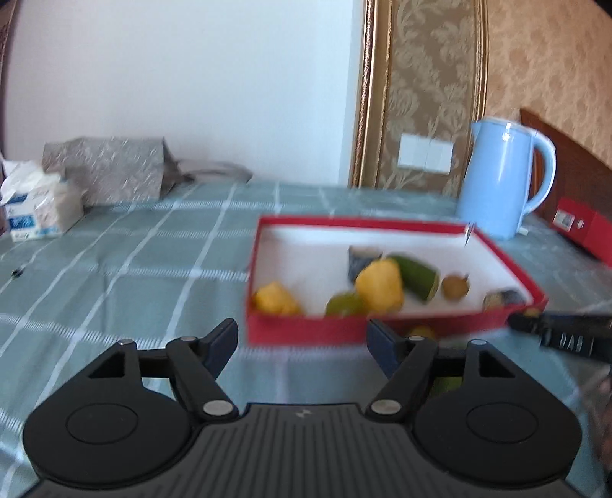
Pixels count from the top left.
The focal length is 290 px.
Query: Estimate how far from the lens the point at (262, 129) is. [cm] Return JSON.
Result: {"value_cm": 73.6}
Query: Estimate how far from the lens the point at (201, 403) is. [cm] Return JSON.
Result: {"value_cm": 6.1}
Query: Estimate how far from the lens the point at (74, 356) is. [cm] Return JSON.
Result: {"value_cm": 16.8}
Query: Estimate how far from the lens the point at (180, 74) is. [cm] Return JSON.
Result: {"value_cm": 62.9}
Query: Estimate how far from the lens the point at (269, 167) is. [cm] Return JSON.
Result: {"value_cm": 78.8}
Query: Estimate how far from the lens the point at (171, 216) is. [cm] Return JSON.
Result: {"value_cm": 43.0}
